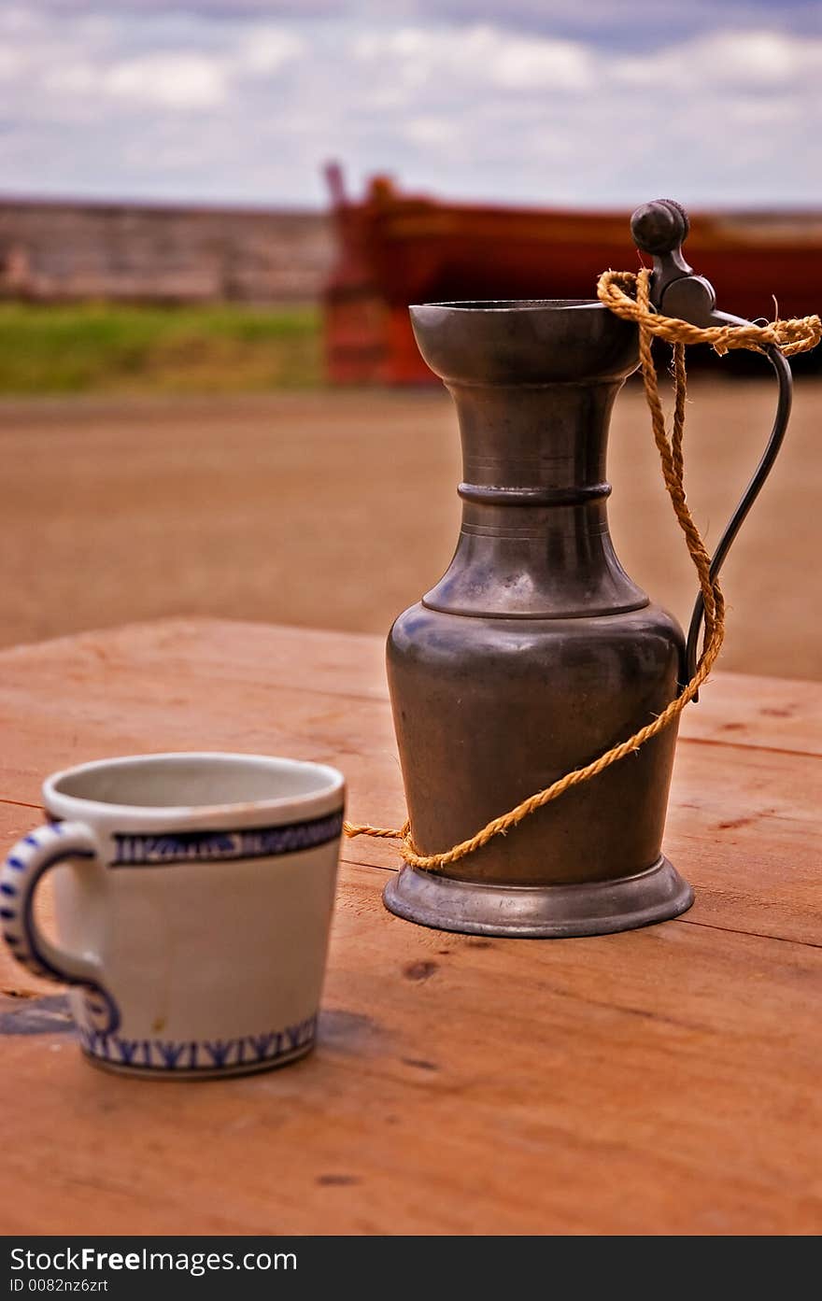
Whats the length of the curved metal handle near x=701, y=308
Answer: 164 mm
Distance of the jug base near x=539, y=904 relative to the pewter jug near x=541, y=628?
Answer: 92 mm
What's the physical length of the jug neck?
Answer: 77 mm
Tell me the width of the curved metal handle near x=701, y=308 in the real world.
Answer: 42 mm
